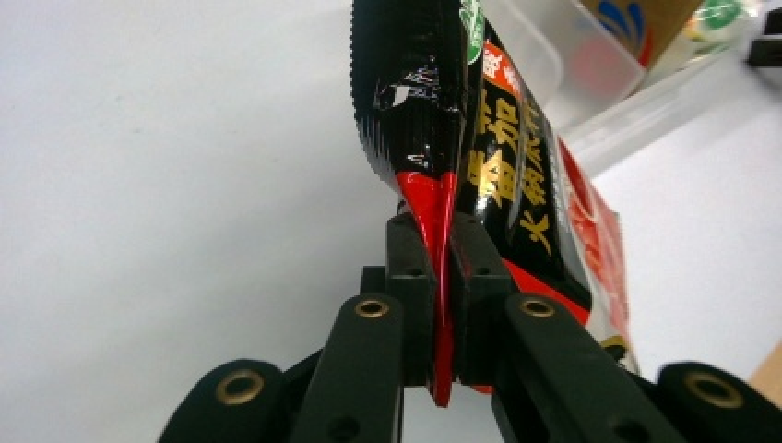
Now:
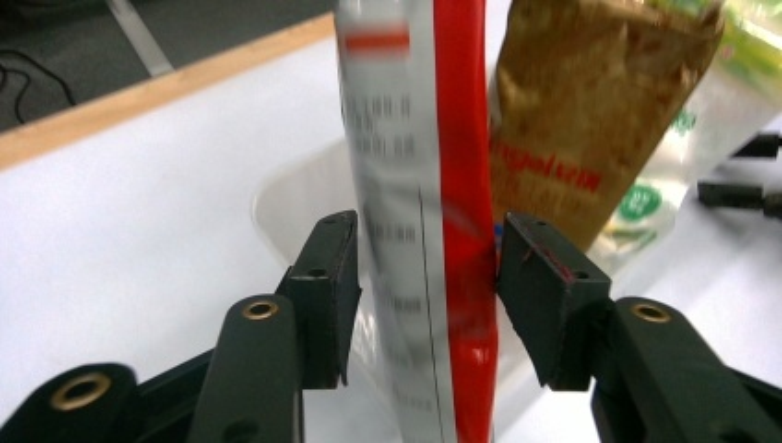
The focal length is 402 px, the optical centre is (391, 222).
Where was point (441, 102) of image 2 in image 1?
out of view
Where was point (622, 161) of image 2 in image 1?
out of view
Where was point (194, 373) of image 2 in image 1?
on the gripper
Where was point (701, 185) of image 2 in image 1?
[755, 42]
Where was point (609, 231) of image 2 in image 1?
[689, 36]
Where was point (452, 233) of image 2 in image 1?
moved
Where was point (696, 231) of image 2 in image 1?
[741, 84]
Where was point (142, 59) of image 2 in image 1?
out of view
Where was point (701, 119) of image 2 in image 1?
out of view
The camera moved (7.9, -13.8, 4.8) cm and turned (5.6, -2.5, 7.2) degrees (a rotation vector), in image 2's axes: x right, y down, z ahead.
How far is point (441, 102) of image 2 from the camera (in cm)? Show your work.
Same point in image 1: out of view, so can't triangulate
Depth: about 8.5 cm
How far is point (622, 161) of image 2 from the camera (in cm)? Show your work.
Same point in image 1: out of view, so can't triangulate
Depth: about 18.1 cm
